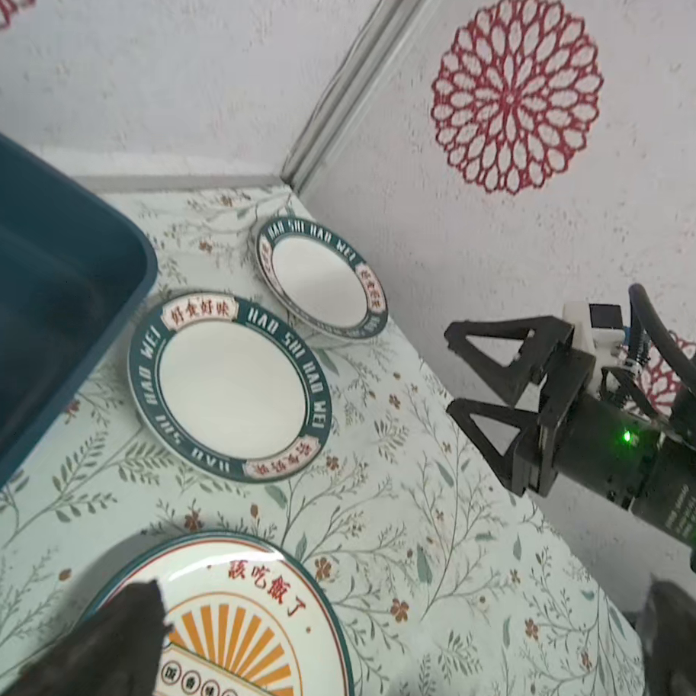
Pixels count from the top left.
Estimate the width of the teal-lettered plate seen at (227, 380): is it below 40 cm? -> Yes.
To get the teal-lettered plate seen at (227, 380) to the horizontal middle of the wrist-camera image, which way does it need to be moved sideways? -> Right.
